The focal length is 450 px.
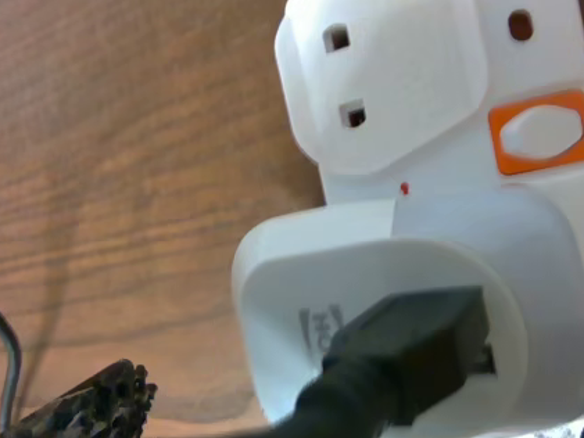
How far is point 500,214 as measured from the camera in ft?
0.23

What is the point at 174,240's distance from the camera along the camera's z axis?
0.17 metres

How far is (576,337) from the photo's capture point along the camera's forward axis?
0.07 m

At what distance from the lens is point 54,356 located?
0.673ft

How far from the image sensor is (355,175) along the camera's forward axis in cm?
10.6

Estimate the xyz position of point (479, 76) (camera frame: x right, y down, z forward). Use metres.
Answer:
(0.039, -0.030, 0.091)

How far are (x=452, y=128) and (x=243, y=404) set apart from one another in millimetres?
121

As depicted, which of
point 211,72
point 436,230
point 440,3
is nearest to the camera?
point 436,230

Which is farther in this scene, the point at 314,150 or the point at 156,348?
the point at 156,348

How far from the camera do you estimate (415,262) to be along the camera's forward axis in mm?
70

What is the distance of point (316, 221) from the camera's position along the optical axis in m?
0.08

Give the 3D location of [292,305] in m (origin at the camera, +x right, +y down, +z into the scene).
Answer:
(0.000, 0.016, 0.082)

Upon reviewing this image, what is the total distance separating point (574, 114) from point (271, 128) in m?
0.09

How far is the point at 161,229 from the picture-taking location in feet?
0.56

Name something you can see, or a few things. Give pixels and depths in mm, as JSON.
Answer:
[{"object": "white adapter", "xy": [511, 265], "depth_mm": 66}, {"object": "socket", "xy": [458, 58], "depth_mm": 92}, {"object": "orange switch", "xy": [540, 132], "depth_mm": 90}]

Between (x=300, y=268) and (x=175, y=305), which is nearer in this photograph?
(x=300, y=268)

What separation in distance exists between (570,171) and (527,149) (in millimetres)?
10

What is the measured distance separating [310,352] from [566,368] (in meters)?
0.04
